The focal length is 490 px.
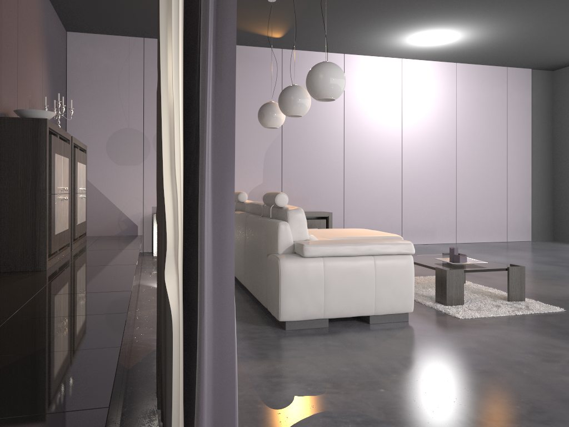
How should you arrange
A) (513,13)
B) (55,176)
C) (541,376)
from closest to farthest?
(541,376) → (55,176) → (513,13)

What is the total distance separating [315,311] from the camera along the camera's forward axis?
3075 mm

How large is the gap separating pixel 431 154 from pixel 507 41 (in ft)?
6.59

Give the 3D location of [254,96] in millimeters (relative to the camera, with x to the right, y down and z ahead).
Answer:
(-440, -1372, 7289)

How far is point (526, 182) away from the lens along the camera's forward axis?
8.54m

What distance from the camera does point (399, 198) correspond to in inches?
311

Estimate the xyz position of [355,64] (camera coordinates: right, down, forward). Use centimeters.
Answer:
(111, -196, 771)

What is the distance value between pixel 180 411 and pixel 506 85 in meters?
8.74

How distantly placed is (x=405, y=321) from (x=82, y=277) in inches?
84.4

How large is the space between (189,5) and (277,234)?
169 cm

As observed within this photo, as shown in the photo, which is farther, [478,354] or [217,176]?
[478,354]

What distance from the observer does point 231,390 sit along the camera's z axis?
1421 millimetres

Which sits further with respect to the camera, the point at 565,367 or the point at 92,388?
the point at 565,367

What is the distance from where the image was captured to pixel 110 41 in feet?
22.2

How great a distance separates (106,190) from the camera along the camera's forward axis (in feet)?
22.1

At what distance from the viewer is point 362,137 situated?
7740 millimetres

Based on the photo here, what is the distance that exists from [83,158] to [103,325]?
11.8 ft

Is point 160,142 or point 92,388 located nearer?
point 92,388

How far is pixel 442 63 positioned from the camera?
26.6 feet

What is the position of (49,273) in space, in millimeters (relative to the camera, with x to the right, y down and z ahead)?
(-1594, 574, 3341)

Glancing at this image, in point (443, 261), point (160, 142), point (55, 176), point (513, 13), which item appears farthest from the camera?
point (513, 13)

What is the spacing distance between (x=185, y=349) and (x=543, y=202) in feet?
27.8

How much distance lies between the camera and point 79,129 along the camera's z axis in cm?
665
